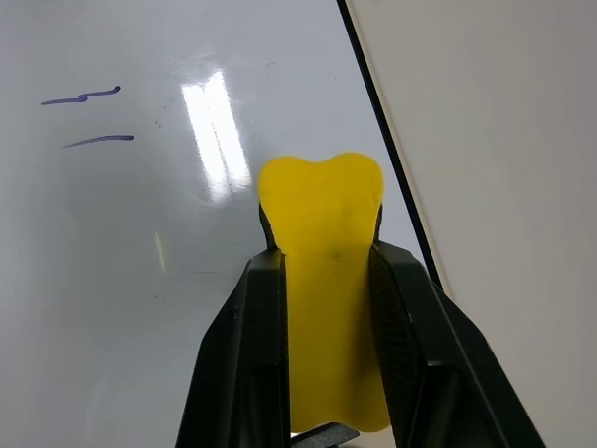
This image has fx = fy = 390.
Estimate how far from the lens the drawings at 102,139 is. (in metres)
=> 0.172 m
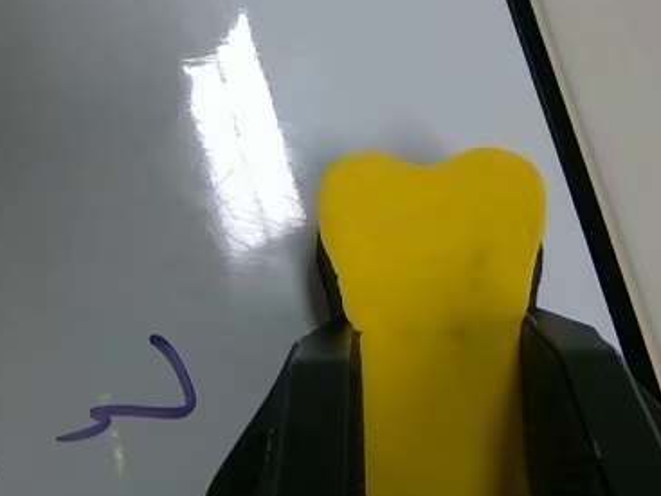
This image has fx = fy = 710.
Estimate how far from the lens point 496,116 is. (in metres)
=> 0.122 m
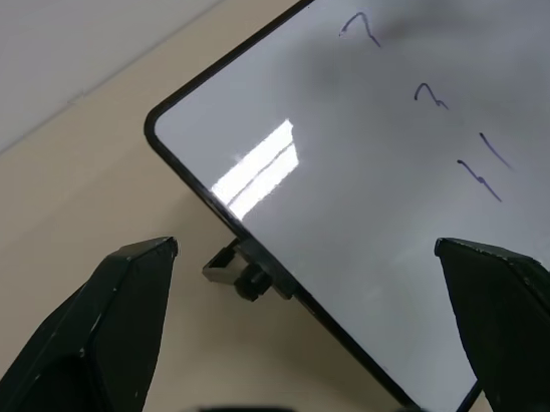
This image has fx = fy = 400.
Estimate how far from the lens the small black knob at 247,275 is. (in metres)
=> 0.139 m
